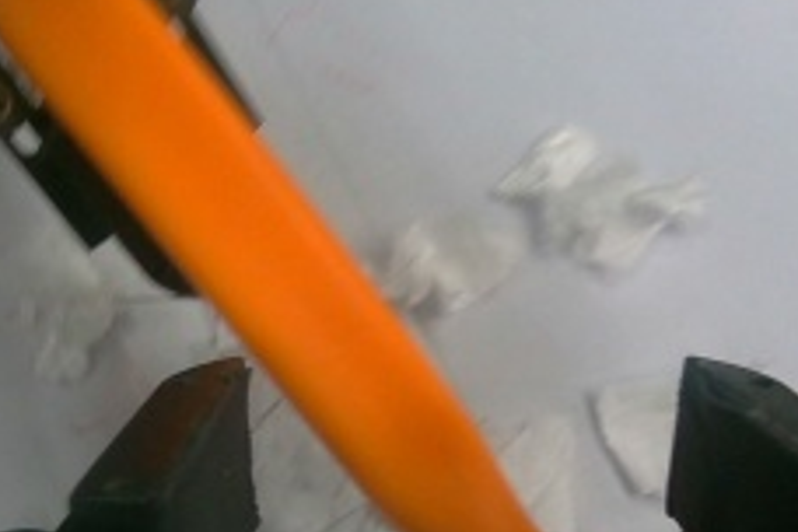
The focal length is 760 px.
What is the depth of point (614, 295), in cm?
26.1
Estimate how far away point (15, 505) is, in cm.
19.8
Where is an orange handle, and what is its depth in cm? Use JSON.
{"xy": [141, 99], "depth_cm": 8.4}
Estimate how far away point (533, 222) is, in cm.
26.9
